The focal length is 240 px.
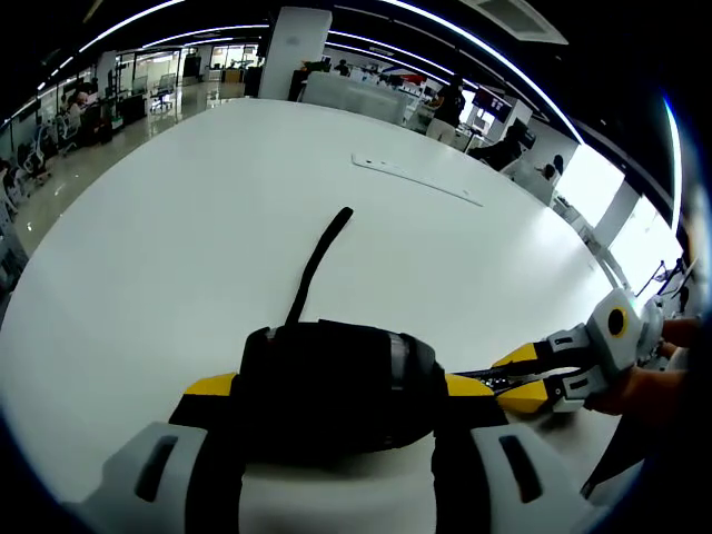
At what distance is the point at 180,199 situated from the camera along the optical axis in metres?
0.209

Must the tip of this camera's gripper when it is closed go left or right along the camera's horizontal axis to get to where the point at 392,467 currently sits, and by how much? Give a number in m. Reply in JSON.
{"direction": "right", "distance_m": 0.024}

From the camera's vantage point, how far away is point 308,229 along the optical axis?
0.751 feet

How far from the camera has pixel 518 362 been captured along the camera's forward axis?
0.157 metres

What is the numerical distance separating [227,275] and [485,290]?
270 millimetres

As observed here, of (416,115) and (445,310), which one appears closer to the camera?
(445,310)

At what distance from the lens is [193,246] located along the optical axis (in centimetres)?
17.5

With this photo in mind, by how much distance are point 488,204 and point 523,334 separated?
1.240 feet

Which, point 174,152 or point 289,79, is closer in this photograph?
point 174,152

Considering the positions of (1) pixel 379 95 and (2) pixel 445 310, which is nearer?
(2) pixel 445 310

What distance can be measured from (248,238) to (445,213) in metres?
0.297

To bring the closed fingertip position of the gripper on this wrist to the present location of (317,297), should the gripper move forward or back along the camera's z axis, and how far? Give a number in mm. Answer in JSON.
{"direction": "forward", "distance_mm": 63}

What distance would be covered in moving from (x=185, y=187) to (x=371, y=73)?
5.554 metres

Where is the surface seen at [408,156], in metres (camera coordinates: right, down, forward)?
(0.150, -0.287, 0.519)

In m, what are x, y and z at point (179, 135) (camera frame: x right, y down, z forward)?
(-0.354, -0.287, 0.333)

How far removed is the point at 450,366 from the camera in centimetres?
16.6

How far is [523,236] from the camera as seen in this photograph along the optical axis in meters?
0.429

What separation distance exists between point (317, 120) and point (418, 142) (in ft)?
1.160

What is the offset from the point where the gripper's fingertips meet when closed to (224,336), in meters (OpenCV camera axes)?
(-0.086, -0.016, 0.021)

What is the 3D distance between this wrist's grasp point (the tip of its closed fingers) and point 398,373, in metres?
0.053

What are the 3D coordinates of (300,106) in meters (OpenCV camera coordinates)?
(-0.174, -0.608, 0.692)

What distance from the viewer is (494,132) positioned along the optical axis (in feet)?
8.561

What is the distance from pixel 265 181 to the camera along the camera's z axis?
26.9cm

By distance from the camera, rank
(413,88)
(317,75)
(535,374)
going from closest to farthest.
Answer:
(535,374), (317,75), (413,88)

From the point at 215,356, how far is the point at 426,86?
662.1 centimetres

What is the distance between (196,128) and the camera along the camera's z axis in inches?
14.56

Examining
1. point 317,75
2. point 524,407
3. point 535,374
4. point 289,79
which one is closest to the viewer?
point 524,407
